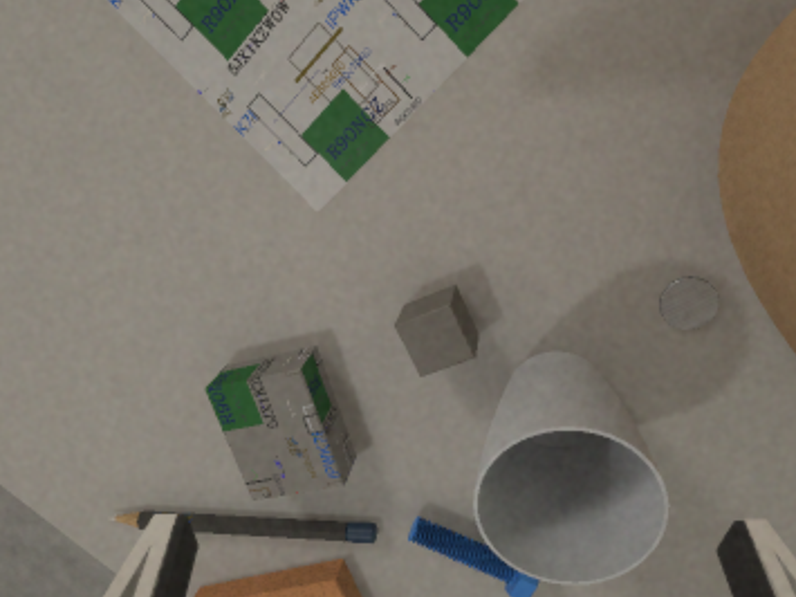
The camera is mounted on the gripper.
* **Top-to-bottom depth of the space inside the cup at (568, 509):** 6.7 centimetres
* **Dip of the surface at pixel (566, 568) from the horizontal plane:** 87°
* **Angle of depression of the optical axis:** 68°
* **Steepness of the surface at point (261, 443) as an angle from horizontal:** 0°
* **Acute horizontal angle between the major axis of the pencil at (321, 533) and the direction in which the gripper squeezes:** 4°
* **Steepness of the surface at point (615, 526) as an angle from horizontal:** 85°
